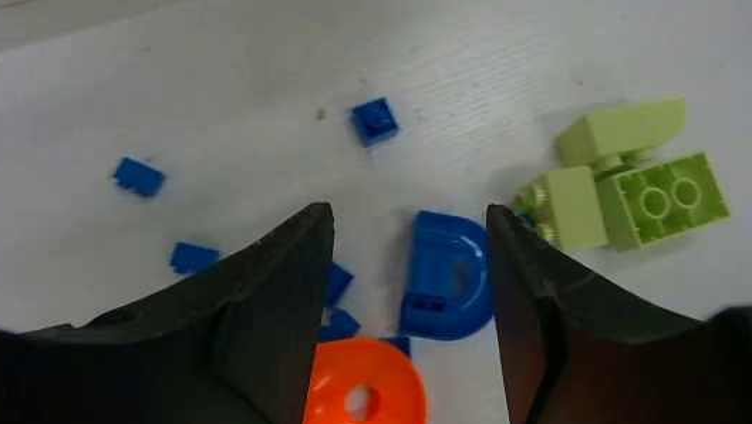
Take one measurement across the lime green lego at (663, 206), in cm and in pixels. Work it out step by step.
Physical span ≈ 3.1 cm
Edges: (651, 165), (672, 236)
Span in pixels = √((672 - 651)² + (236 - 165)²) = 74 px
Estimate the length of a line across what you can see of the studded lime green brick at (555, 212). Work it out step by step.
Physical span ≈ 2.7 cm
Edges: (532, 217), (598, 203)
Span in pixels = √((598 - 532)² + (217 - 203)²) = 67 px
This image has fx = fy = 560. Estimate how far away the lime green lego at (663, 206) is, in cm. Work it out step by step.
Depth = focal length × physical span / span in pixels = 560 × 3.1 / 74 = 23.5 cm
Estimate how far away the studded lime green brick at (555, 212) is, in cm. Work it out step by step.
Depth = focal length × physical span / span in pixels = 560 × 2.7 / 67 = 22.6 cm
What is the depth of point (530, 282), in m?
0.09
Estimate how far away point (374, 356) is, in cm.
20.0
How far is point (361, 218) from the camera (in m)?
0.23
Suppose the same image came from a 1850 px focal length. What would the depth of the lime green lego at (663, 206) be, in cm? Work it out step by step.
Depth = focal length × physical span / span in pixels = 1850 × 3.1 / 74 = 77.5 cm
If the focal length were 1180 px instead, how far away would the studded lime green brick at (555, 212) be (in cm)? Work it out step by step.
Depth = focal length × physical span / span in pixels = 1180 × 2.7 / 67 = 47.6 cm
